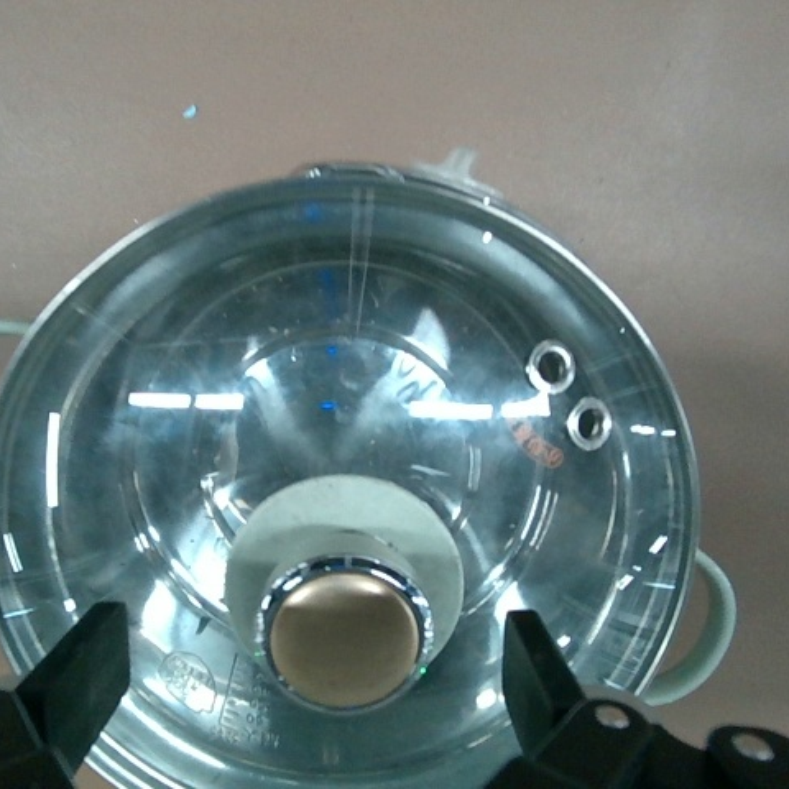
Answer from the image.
> Gripper pointing at the lid @ (525,419) with under 40 mm of offset from its axis? Write 1 for yes and 0 for no.
0
> What's the along-axis gap between the gripper tips and the lid @ (525,419)? Roughly is fine.
70 mm
